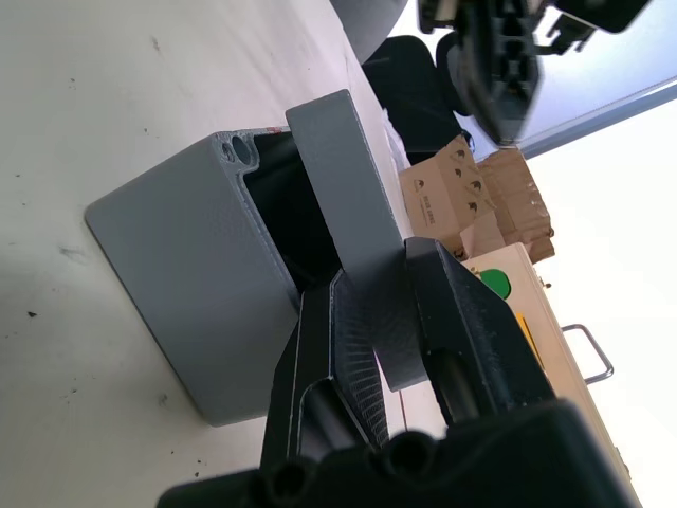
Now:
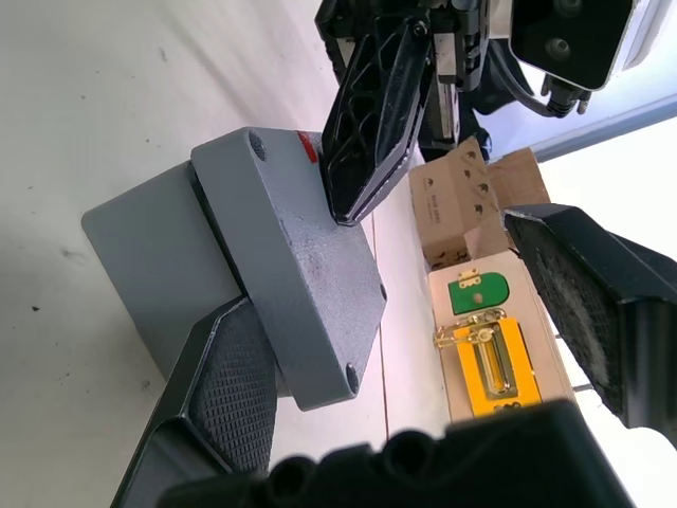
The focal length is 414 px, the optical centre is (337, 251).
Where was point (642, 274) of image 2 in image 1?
on the gripper
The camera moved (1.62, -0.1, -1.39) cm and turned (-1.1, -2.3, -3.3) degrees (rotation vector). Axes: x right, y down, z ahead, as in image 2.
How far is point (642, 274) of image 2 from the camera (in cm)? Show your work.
Same point in image 1: it moves with the camera, so can't triangulate
Estimated depth ≈ 6.2 cm
